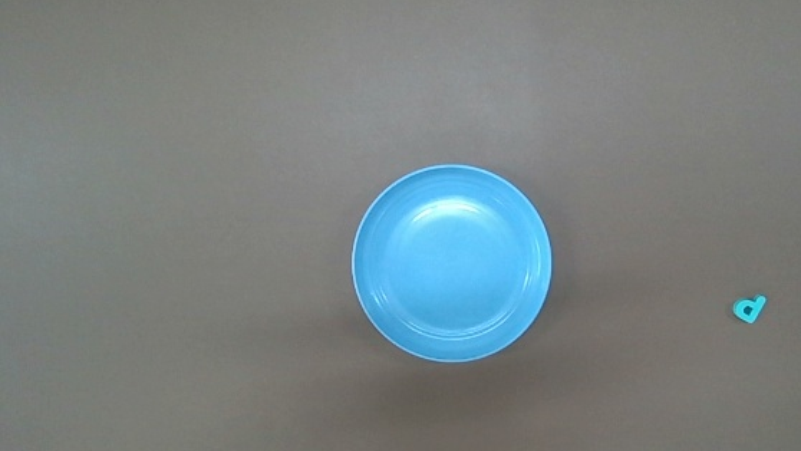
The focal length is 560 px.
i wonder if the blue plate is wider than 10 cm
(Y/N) Y
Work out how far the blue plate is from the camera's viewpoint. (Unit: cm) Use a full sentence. The camera sees the blue plate at a depth of 56.7 cm.
